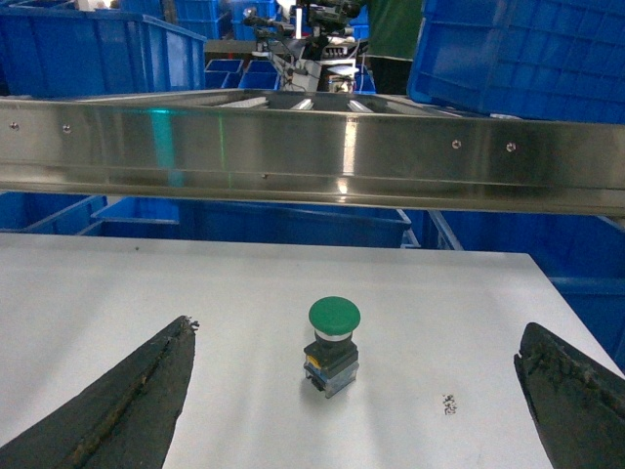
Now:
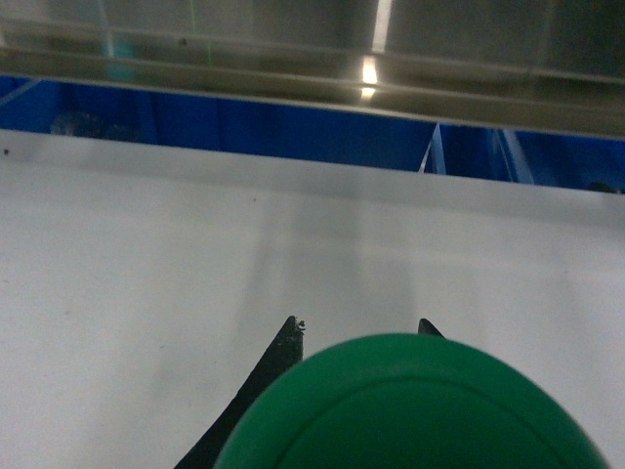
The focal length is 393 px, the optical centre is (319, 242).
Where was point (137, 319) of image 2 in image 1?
[240, 323]
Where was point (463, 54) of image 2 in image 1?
[406, 175]
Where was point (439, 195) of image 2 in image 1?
[408, 258]
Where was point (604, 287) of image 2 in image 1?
[511, 296]
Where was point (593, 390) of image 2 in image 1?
[511, 342]
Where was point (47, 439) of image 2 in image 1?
[202, 378]
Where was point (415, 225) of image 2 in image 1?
[396, 272]
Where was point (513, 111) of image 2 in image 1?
[437, 202]
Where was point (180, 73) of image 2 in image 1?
[261, 193]
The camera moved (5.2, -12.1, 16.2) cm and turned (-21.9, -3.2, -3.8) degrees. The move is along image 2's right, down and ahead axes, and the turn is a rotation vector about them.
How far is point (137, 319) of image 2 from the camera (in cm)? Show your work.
In image 1: (240, 323)
Lens distortion: small
Without the rotation = (240, 323) rotated by (21.9, 3.2, 3.8) degrees = (263, 166)
Parallax in y = 166 - 319 = -153 px
Pixels from centre = 166 - 242 = -76 px
Depth = (focal length * move down - pixels from centre * move ahead) / parallax = (393 * (-12.1) - (-76) * 16.2) / (-153) = (-4755.3 - (-1231.2)) / (-153) = -3524.1 / (-153) = 23.0 cm
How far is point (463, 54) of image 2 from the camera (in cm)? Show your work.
In image 1: (406, 175)
Lens distortion: small
Without the rotation = (406, 175) rotated by (21.9, 3.2, 3.8) degrees = (456, 6)
Parallax in y = 6 - 54 = -48 px
Pixels from centre = 6 - 242 = -236 px
Depth = (focal length * move down - pixels from centre * move ahead) / parallax = (393 * (-12.1) - (-236) * 16.2) / (-48) = (-4755.3 - (-3823.2)) / (-48) = -932.1 / (-48) = 19.4 cm
